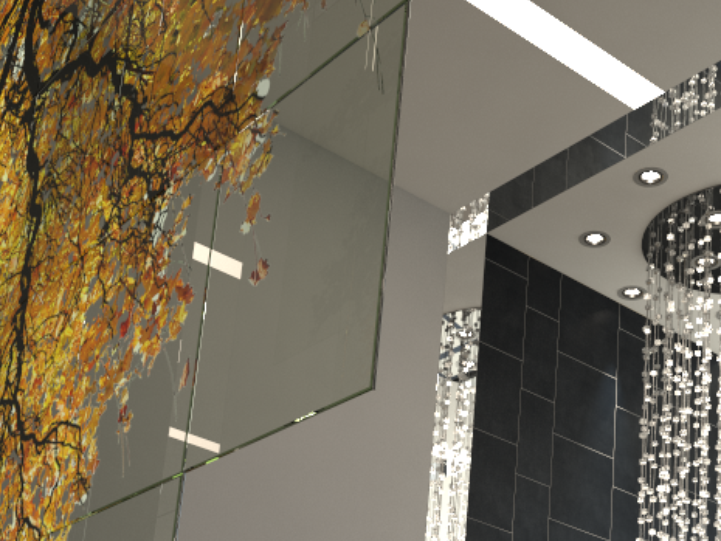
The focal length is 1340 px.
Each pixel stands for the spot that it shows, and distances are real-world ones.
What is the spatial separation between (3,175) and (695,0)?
429 cm

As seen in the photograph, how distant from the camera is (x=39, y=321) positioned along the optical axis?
2674 mm

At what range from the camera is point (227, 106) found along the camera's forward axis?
90.0 inches

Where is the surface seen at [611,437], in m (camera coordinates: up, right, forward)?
(-1.07, 1.62, 8.64)

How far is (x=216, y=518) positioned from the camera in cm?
655

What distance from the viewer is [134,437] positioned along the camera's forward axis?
2142mm

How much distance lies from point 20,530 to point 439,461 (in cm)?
537

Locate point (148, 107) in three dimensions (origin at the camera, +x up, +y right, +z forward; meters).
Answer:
(0.29, -0.39, 2.57)

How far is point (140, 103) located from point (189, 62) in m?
0.18

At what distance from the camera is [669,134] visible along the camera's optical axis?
24.6 feet

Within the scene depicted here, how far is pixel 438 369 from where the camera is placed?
7861 mm

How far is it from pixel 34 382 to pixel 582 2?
465 centimetres

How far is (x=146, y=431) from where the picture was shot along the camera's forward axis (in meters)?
2.11

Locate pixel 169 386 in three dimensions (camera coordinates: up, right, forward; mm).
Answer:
(-180, -298, 2102)

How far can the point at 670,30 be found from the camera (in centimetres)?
682

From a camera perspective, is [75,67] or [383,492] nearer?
[75,67]

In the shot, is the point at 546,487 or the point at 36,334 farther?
the point at 546,487

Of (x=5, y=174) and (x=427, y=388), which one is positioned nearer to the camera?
(x=5, y=174)

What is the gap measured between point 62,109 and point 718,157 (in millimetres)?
5340

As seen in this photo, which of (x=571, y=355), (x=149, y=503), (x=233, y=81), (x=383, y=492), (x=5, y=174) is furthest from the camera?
(x=571, y=355)

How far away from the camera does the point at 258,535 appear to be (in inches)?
262

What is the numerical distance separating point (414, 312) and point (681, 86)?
1.87 metres

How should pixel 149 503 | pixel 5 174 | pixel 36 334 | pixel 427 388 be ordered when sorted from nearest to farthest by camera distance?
pixel 149 503
pixel 36 334
pixel 5 174
pixel 427 388
